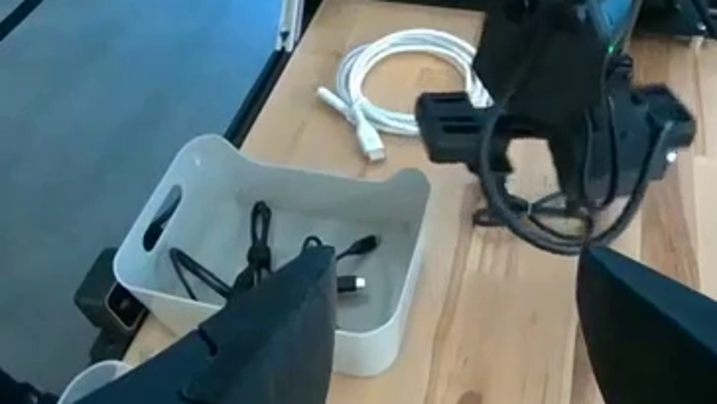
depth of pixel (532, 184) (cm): 55.0
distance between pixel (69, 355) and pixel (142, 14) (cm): 127.2
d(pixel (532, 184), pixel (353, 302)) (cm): 19.0
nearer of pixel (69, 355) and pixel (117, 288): pixel (117, 288)
